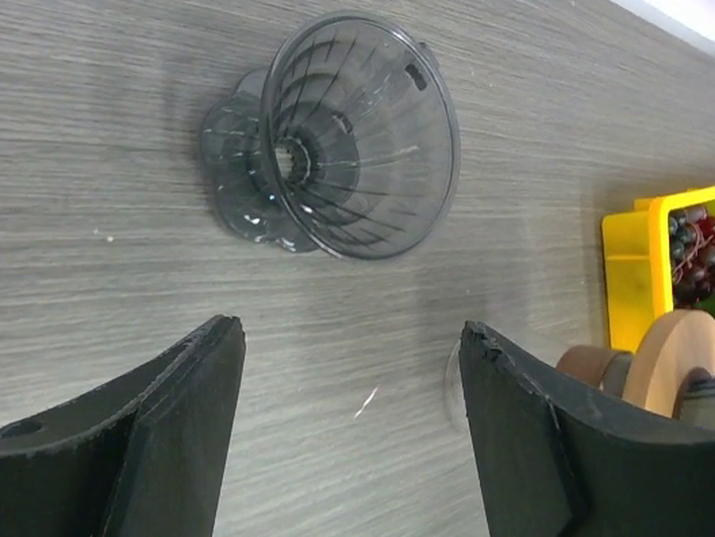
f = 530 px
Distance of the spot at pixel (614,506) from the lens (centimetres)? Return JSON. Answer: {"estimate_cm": 6.2}
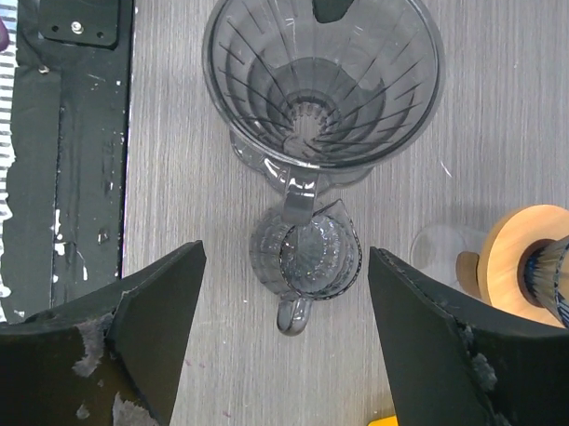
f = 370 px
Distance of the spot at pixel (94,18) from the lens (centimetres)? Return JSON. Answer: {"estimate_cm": 36.1}
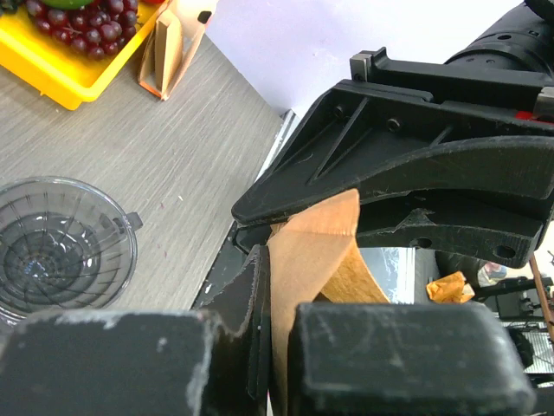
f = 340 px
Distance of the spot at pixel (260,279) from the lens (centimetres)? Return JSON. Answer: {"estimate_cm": 10.2}
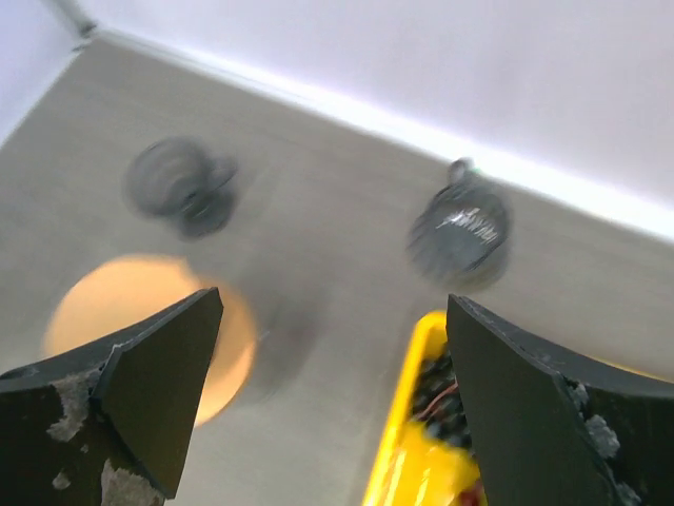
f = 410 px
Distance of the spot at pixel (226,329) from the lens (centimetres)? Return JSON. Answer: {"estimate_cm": 30.5}
